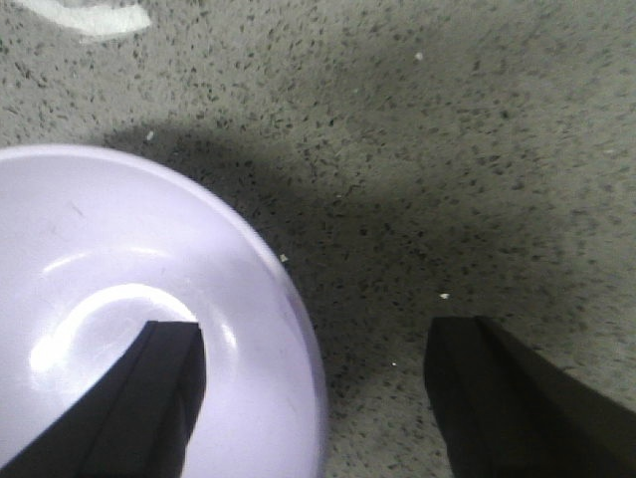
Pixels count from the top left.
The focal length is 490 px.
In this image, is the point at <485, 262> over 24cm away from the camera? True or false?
false

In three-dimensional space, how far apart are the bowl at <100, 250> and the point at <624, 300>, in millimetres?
178mm

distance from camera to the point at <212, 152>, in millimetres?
174mm

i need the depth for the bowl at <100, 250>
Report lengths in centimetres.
15.7cm

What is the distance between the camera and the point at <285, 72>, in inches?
6.8in

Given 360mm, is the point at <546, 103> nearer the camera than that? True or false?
true

